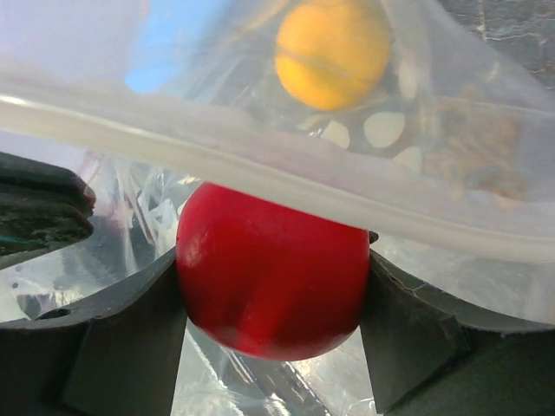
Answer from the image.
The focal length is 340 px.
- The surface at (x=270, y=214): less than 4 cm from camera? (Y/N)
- N
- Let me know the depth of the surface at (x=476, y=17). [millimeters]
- approximately 217 mm
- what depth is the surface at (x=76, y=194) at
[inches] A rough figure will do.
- approximately 3 in
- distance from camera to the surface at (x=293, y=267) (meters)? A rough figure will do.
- approximately 0.10 m
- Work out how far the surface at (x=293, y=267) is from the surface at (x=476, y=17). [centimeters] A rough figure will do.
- approximately 22 cm
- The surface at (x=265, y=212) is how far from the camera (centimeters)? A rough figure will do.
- approximately 10 cm
